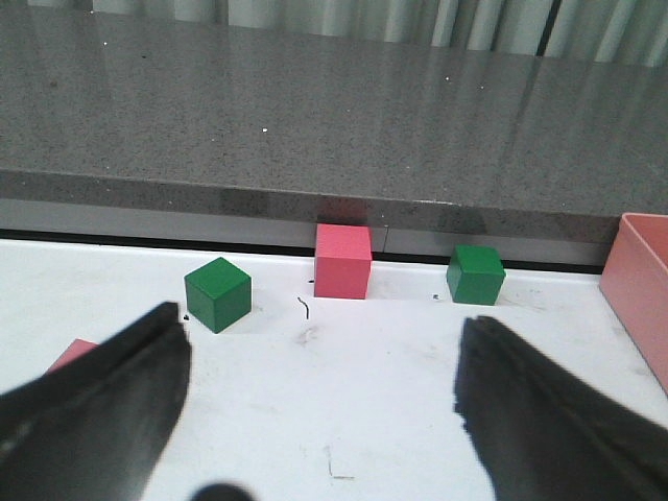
the polished grey stone counter at pixel (312, 114) observed depth (cm): 75.3
more remote of the spot at (242, 128) and the spot at (457, 207): spot at (242, 128)
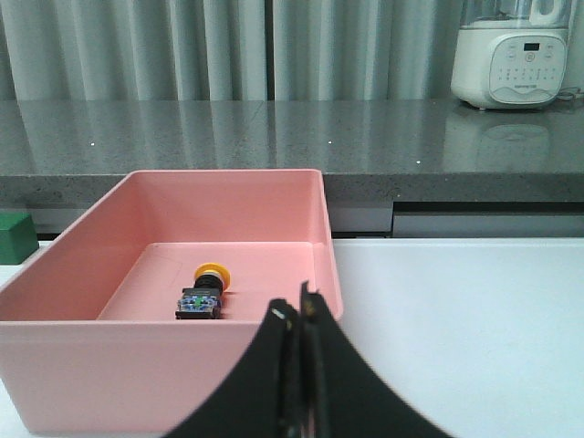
the pink bin at pixel (164, 379) observed depth (cm): 30.1
more remote of the spot at (73, 420) and the button at pixel (204, 290): button at pixel (204, 290)
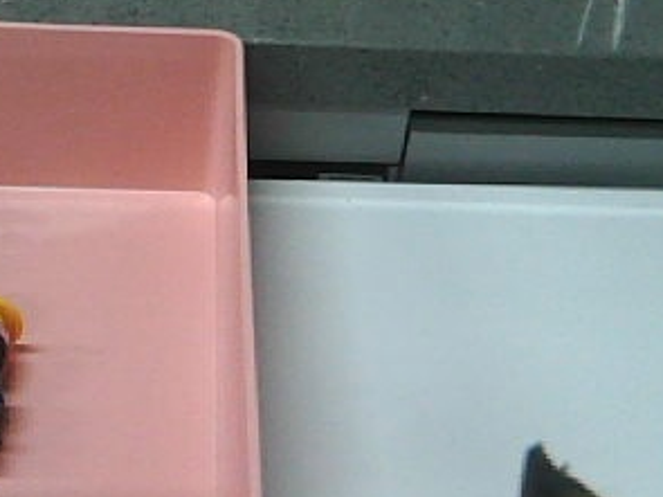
the spot at (14, 86) observed depth (cm): 56.5
more remote of the spot at (553, 185) and the spot at (194, 457): spot at (553, 185)
